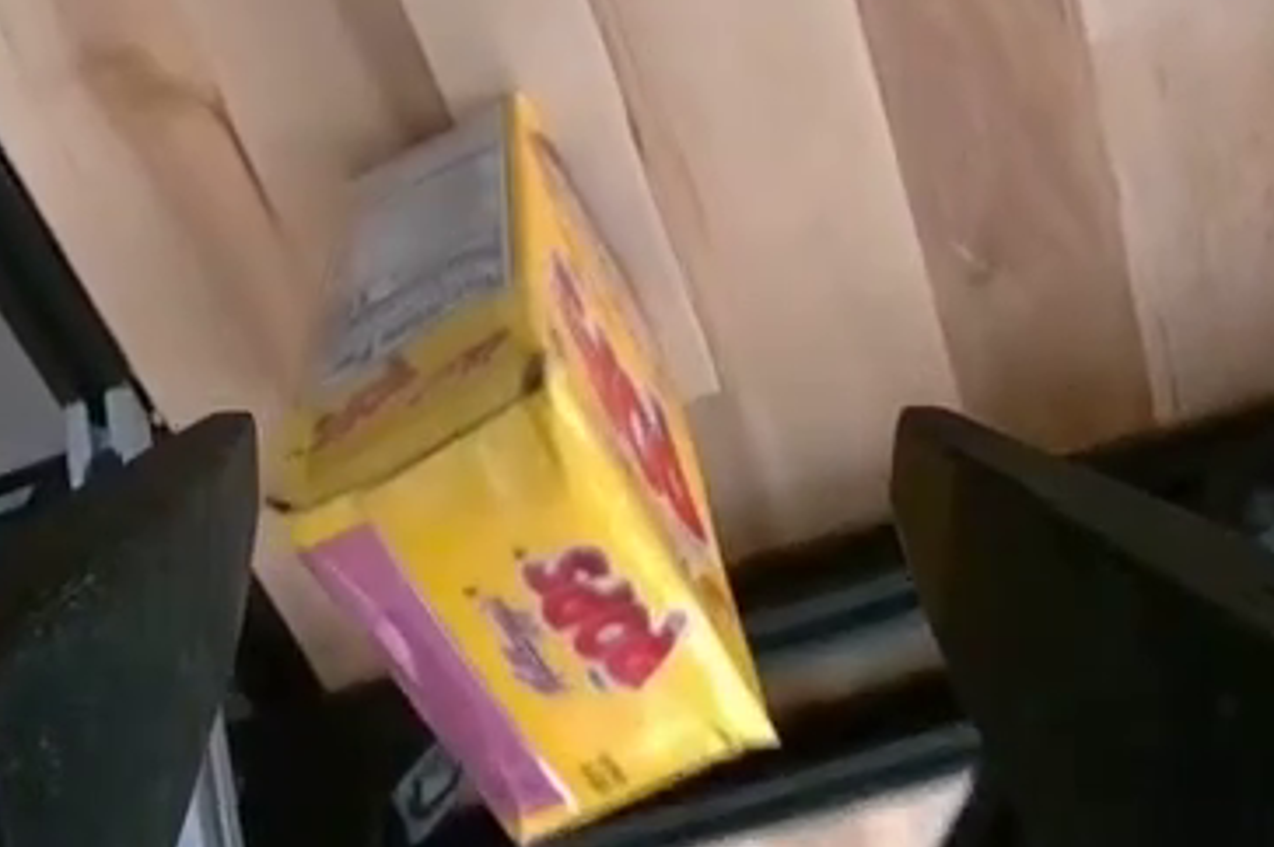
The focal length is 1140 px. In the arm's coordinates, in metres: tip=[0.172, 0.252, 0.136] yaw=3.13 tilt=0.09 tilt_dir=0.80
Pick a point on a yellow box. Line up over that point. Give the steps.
Yellow box: at (530, 488)
Spot straight below the gripper: (576, 65)
Gap right in the image ≈ -0.007 m
Gap up in the image ≈ -0.020 m
Image right, in the arm's axes = (cos(yaw), sin(yaw)) = (cos(3.13), sin(3.13)) = (-1.000, 0.012)
Image up, in the arm's axes = (-sin(yaw), cos(yaw)) = (-0.012, -1.000)
Move = gap right × image right + gap up × image up = -0.007 × (-1.000, 0.012) + (-0.020) × (-0.012, -1.000) = (0.007, 0.020) m
Target = tip + move = (0.172, 0.252) + (0.007, 0.020) = (0.179, 0.272) m
Distance to move = √(0.007² + 0.020²) = 0.021 m
Lined up before the move (within 0.02 m)? 0.021 ≥ 0.02, so no
